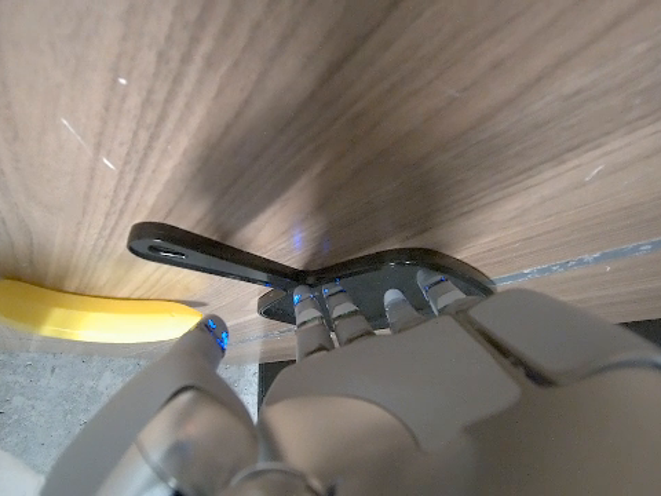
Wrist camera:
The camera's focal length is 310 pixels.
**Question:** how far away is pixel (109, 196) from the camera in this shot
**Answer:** I'd say 10.8 centimetres.

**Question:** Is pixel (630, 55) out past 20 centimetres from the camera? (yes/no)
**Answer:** no

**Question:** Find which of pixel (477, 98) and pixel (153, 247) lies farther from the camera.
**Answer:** Pixel (153, 247).

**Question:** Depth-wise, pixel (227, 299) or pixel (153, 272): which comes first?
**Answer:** It's pixel (153, 272).

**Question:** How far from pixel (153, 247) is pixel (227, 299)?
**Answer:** 8.8 centimetres or so.

